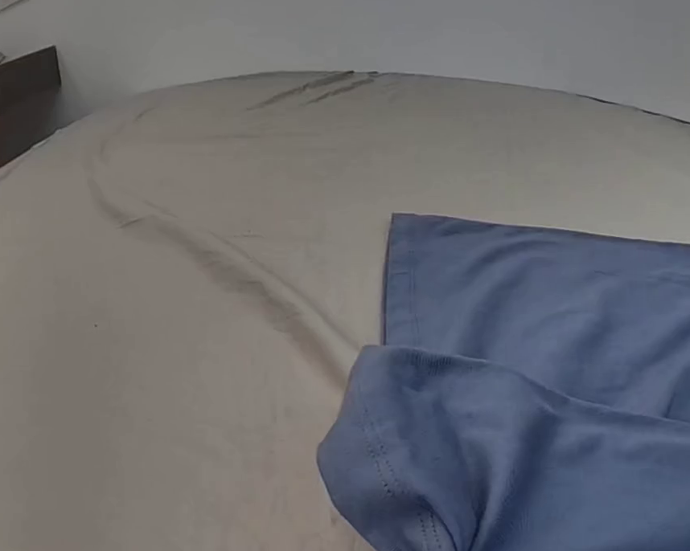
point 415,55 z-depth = 115.3 centimetres
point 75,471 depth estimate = 20.9 centimetres
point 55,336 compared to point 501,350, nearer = point 501,350
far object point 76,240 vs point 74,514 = point 76,240
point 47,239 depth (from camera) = 46.2 centimetres
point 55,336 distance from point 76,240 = 16.9 centimetres
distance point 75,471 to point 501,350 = 25.3 centimetres
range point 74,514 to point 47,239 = 37.5 centimetres
